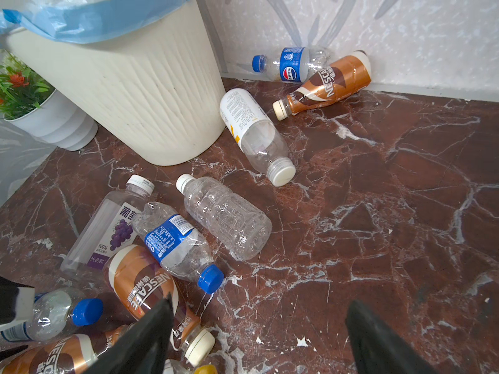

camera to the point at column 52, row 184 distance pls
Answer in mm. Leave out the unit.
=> 500
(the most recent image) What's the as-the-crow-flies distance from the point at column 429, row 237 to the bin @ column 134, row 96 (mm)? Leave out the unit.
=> 411
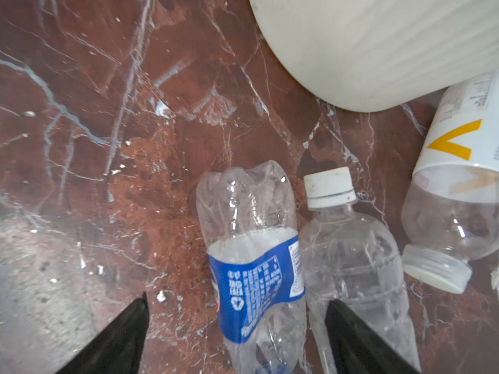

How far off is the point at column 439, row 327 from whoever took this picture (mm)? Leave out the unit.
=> 227
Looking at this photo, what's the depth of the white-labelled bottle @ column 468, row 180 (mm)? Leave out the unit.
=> 172
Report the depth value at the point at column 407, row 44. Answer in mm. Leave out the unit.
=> 125
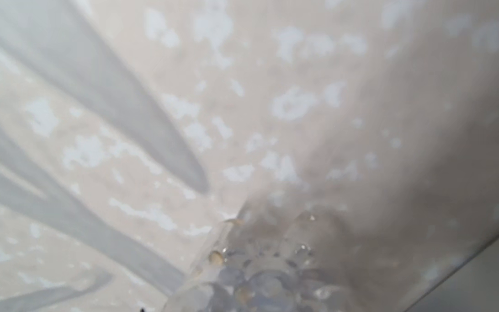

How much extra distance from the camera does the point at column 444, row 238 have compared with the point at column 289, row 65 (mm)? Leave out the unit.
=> 31
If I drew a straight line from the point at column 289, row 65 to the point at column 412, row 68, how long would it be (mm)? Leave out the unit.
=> 33
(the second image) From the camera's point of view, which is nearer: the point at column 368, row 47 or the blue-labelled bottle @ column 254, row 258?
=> blue-labelled bottle @ column 254, row 258
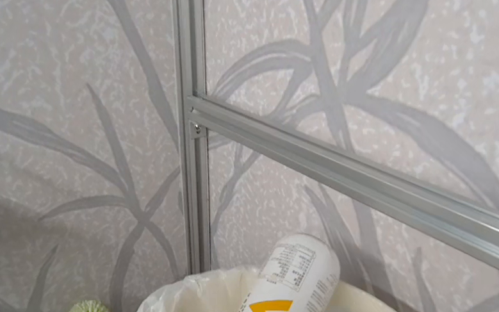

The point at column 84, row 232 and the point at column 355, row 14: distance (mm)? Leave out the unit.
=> 459
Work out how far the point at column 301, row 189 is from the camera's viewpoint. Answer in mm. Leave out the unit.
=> 549
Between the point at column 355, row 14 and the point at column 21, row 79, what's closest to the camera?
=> point at column 355, row 14
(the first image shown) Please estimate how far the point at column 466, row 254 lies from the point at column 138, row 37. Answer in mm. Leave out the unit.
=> 439
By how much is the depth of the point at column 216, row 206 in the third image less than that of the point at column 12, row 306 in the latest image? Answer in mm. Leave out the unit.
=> 477
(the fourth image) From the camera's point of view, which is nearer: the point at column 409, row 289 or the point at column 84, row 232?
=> point at column 409, row 289
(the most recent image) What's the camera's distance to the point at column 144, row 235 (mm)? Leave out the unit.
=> 701
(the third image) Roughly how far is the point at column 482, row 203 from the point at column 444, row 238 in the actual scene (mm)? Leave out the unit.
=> 18
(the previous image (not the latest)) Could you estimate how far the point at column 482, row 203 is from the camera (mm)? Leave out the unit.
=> 104
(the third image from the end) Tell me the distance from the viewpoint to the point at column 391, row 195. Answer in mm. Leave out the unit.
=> 218
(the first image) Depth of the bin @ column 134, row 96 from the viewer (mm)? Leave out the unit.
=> 289
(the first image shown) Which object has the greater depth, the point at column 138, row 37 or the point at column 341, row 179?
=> point at column 341, row 179
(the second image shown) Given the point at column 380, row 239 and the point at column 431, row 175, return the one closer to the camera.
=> point at column 380, row 239
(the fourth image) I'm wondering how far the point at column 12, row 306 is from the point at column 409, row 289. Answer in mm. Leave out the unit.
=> 539
